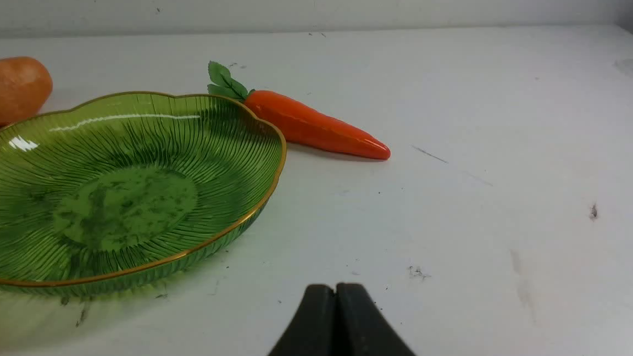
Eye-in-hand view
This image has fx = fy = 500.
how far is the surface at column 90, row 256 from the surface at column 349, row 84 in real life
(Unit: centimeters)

Looks like 32.4 cm.

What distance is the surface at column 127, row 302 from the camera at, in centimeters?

It's roughly 28.3 cm from the lens.

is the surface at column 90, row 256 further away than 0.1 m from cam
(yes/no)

Yes.

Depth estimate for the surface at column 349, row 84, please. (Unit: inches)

It's about 21.2 in away.

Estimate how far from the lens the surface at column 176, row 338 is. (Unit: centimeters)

Close to 26.4 cm.

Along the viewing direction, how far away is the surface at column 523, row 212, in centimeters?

36.3 cm.

